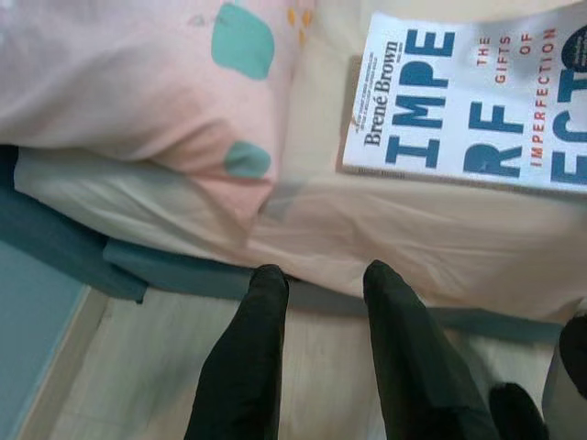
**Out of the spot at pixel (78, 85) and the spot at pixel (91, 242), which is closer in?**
spot at pixel (78, 85)

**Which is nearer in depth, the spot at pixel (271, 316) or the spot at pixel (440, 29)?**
spot at pixel (271, 316)

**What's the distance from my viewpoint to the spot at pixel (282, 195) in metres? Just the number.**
0.328

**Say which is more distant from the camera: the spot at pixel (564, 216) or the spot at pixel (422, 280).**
spot at pixel (422, 280)

